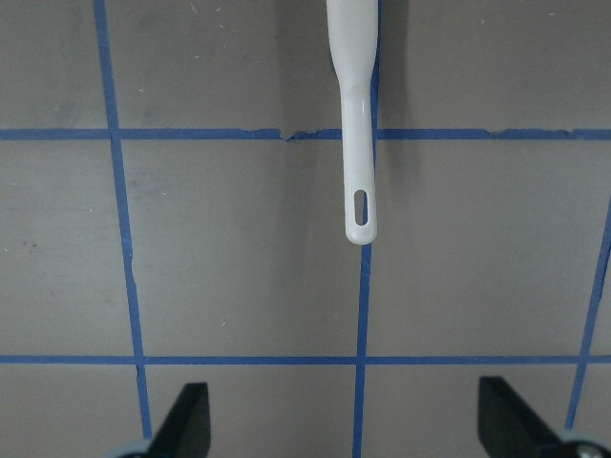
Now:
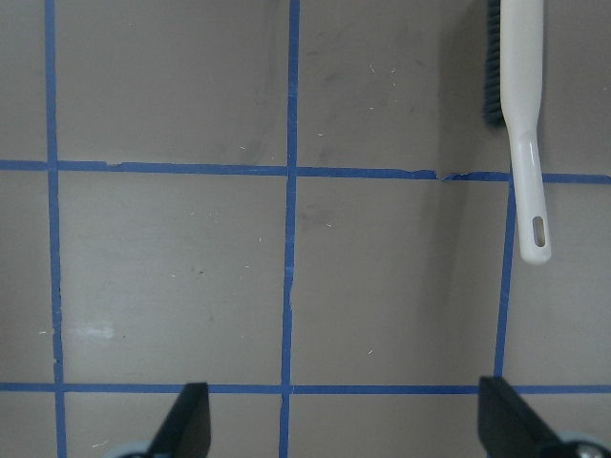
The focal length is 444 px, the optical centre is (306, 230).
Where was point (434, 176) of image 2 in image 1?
[278, 136]
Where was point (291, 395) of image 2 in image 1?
[146, 366]
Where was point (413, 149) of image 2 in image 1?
[251, 104]
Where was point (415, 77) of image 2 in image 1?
[246, 17]
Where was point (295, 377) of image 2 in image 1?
[148, 348]
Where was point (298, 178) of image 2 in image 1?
[123, 142]
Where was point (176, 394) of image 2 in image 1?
[30, 365]
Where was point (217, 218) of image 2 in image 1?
[40, 188]
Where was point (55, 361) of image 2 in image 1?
out of view
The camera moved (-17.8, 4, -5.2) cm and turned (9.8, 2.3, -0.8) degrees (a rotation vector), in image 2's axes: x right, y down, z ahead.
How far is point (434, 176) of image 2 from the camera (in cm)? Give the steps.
Match in image 1: (278, 136)
Lens distortion: small
Corrected for the turn = (278, 136) rotated by (-9.8, -2.3, 0.8) degrees = (262, 213)
Shift in x = 262 - 434 = -172 px
Pixels from centre = 262 - 306 = -44 px
Depth = (focal length · move right - pixels from centre · move ahead) / shift = (444 · (-17.8) - (-44) · (-5.2)) / (-172) = (-7903.2 - 228.8) / (-172) = -8132 / (-172) = 47.3 cm
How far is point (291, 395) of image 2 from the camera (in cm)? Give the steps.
Match in image 1: (146, 366)
Lens distortion: small
Corrected for the turn = (146, 366) rotated by (-9.8, -2.3, 0.8) degrees = (111, 455)
Shift in x = 111 - 291 = -180 px
Pixels from centre = 111 - 306 = -195 px
Depth = (focal length · move right - pixels from centre · move ahead) / shift = (444 · (-17.8) - (-195) · (-5.2)) / (-180) = (-7903.2 - 1014) / (-180) = -8917.2 / (-180) = 49.5 cm
